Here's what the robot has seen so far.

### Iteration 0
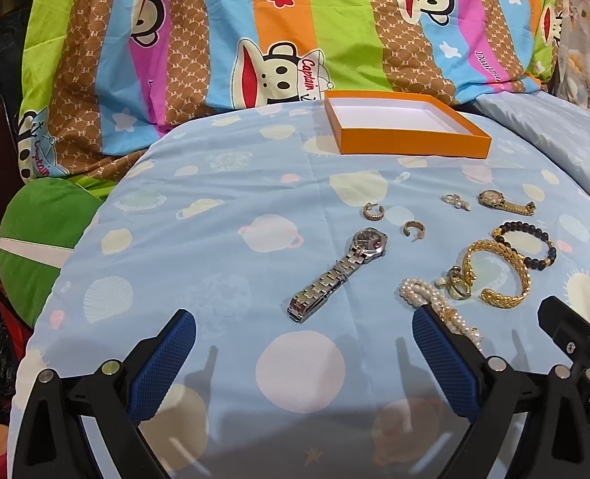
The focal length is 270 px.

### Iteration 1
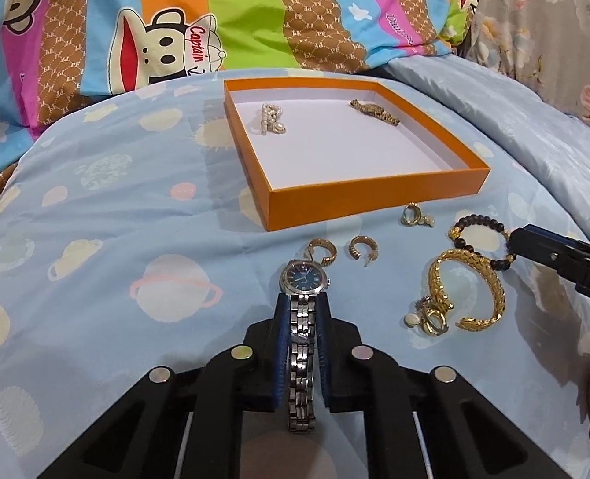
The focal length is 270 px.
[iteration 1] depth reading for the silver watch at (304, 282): 13.6 centimeters
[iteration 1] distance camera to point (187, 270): 14.2 centimeters
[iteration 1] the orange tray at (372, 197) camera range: 17.0 centimeters
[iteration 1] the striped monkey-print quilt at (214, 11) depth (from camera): 34.6 centimeters
